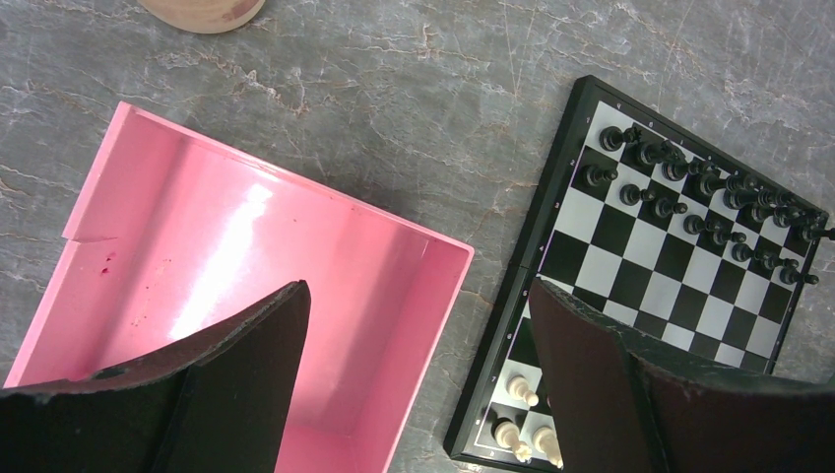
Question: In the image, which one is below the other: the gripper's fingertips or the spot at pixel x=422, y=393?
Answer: The spot at pixel x=422, y=393

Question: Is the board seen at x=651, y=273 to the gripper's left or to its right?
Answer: right

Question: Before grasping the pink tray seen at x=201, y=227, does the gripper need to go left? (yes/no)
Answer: Yes

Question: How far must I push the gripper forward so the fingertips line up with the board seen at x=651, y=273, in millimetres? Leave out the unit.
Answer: 103

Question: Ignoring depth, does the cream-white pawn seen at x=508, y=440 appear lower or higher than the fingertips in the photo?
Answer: Lower

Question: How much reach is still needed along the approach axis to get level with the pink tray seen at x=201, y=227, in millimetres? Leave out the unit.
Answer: 80

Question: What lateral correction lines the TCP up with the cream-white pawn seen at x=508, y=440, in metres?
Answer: right by 0.060

